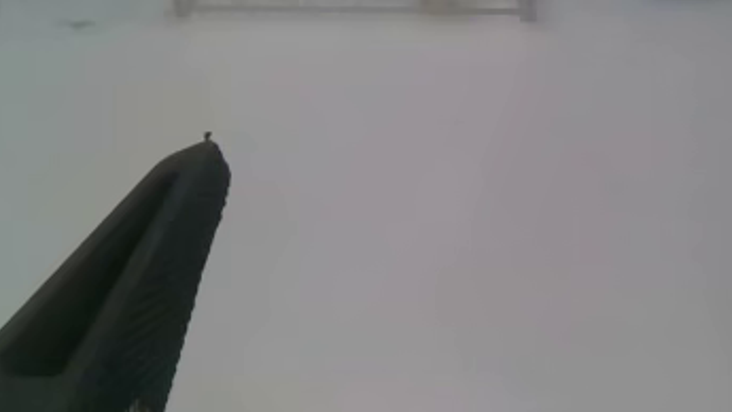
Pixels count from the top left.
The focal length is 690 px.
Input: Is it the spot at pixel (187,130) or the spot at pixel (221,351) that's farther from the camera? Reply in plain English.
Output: Looks like the spot at pixel (187,130).
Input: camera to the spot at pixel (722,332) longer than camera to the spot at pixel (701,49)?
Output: No
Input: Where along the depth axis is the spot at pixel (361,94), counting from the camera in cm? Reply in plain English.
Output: I'd say 39 cm.
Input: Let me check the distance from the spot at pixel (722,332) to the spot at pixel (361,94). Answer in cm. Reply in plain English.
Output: Around 22 cm, point to point.
